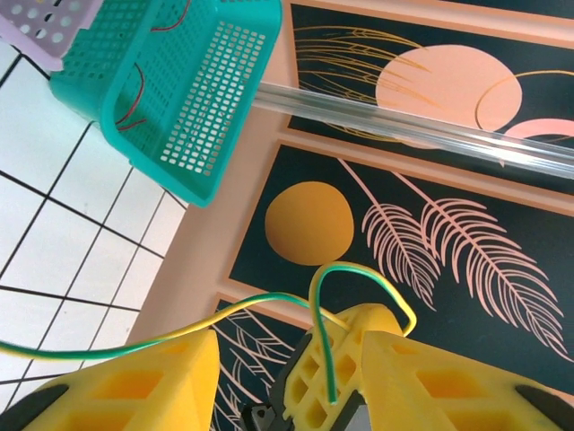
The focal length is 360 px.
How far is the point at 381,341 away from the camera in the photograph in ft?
0.270

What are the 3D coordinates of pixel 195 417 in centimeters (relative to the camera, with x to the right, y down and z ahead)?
(-1.9, 4.3, 7.5)

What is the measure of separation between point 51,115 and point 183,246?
0.387 meters

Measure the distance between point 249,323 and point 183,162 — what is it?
0.320 m

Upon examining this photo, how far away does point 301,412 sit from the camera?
0.510ft

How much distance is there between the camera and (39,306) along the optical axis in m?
0.408

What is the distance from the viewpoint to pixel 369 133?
2.500 ft

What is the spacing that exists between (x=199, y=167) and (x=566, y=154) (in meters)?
0.670

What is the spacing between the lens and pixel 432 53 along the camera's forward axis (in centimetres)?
57.3

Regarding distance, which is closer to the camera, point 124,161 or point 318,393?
point 318,393

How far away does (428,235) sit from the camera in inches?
26.55

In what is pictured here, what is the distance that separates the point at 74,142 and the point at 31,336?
23.1 cm

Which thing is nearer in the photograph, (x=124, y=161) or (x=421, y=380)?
(x=421, y=380)

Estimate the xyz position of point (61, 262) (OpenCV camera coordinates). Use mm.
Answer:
(-268, 54, 421)

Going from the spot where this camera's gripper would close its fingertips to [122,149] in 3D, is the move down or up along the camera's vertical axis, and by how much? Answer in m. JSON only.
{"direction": "up", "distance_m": 0.095}

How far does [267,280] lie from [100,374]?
2.036 ft

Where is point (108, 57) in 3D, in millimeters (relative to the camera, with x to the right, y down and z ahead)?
(-153, -139, 305)

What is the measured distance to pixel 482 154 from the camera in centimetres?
70.3

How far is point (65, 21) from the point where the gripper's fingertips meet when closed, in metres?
0.306

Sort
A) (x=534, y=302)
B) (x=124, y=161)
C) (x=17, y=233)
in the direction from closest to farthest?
(x=17, y=233) < (x=124, y=161) < (x=534, y=302)

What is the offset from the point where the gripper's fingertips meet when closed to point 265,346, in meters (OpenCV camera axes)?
(-0.037, 0.199, 0.549)

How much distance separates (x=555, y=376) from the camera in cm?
57.0

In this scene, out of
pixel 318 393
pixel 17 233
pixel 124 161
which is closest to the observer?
pixel 318 393

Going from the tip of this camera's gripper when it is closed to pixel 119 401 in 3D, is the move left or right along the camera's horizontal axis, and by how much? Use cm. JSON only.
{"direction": "left", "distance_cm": 3.0}

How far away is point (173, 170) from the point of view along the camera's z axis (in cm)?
51.8

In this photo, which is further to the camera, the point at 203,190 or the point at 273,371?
the point at 273,371

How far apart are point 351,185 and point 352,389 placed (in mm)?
612
